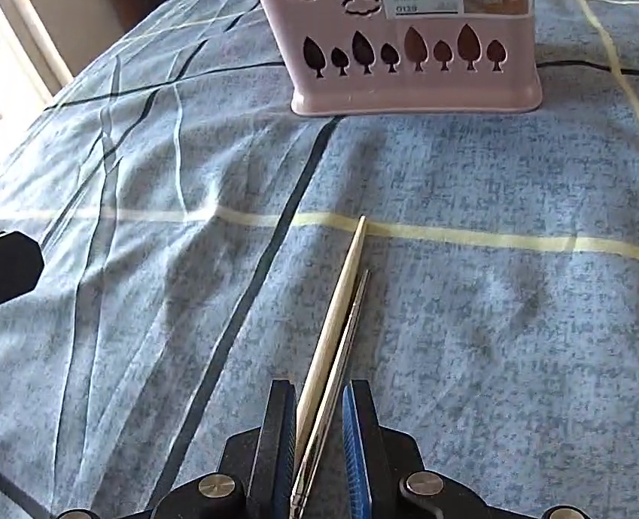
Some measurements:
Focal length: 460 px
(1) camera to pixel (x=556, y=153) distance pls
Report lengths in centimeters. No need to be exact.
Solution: Roughly 19 centimeters.
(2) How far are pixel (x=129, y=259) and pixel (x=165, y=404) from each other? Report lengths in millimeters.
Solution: Roughly 87 millimeters.
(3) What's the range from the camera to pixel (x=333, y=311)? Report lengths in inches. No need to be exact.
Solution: Roughly 7 inches.
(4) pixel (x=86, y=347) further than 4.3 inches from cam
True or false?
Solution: True.
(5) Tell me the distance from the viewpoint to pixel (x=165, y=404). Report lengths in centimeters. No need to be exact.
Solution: Roughly 16 centimeters.
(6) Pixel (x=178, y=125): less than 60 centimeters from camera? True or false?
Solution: True.
